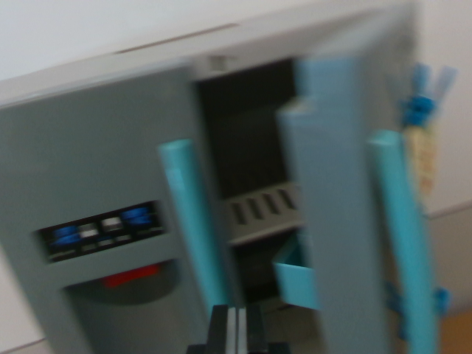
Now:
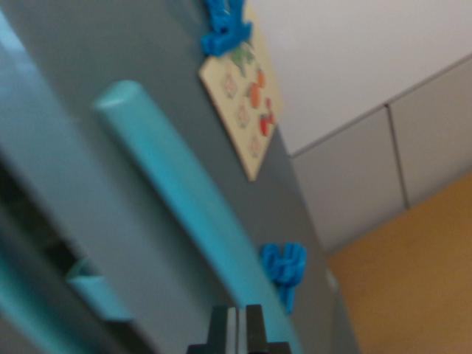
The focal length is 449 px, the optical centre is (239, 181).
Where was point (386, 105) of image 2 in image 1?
out of view
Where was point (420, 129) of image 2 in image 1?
out of view
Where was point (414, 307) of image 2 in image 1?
out of view
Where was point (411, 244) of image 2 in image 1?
out of view
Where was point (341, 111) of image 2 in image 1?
[451, 200]
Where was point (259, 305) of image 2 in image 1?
on the gripper
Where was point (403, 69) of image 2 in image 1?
out of view
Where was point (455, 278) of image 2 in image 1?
out of view
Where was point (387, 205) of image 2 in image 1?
out of view
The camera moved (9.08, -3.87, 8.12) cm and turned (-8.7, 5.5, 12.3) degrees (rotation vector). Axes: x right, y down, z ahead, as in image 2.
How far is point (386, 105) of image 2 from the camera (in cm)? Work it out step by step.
In image 1: out of view, so can't triangulate
Estimated depth ≈ 55.7 cm
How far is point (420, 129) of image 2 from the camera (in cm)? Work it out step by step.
In image 1: out of view, so can't triangulate
Estimated depth ≈ 59.7 cm
